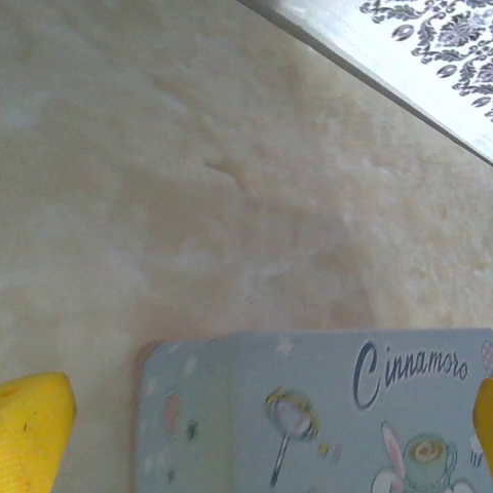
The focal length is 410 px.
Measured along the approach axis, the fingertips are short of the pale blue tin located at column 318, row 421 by two centimetres.
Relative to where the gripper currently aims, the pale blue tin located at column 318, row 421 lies one centimetre to the right and three centimetres down.
